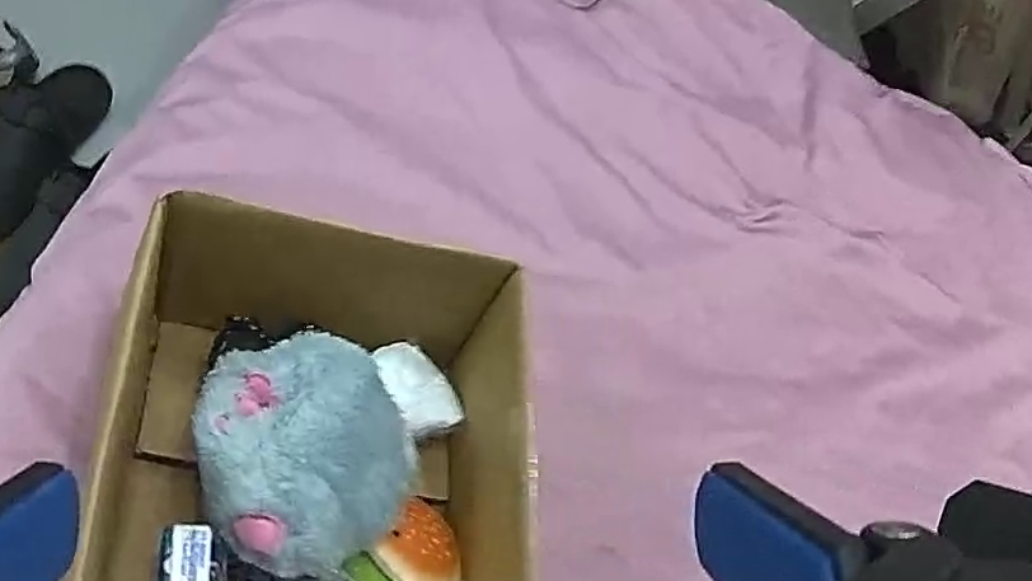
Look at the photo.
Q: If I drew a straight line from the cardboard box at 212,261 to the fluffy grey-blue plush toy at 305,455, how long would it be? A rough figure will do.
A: Roughly 11 cm.
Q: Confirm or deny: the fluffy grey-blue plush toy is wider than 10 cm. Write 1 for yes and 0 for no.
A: 0
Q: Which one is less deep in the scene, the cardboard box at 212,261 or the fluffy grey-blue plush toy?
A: The fluffy grey-blue plush toy.
